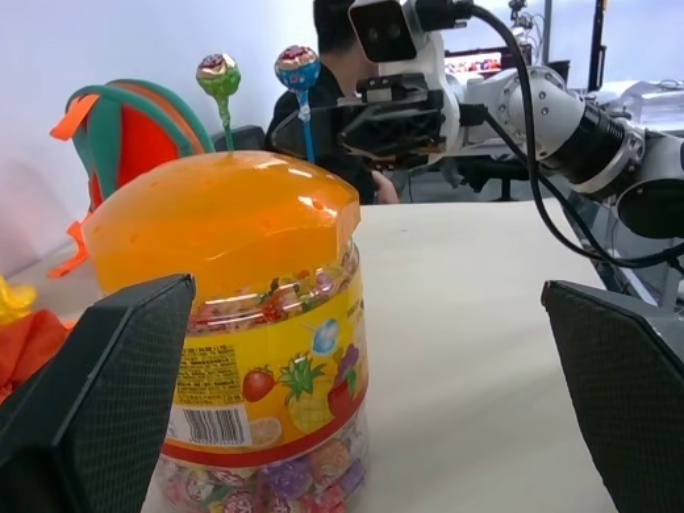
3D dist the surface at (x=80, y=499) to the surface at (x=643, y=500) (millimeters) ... 73
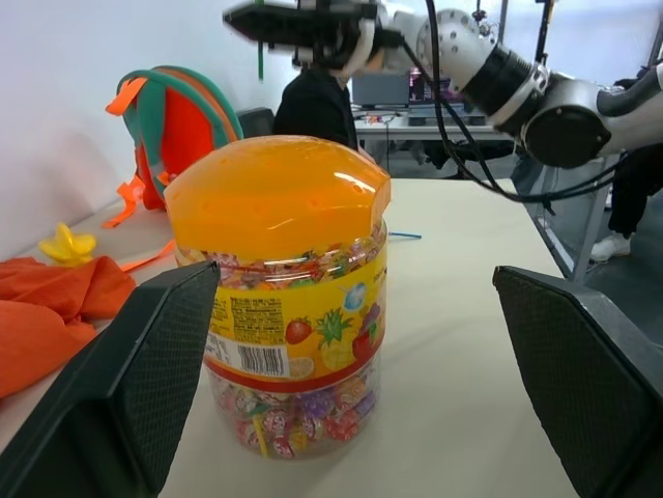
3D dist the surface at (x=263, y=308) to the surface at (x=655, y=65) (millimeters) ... 345
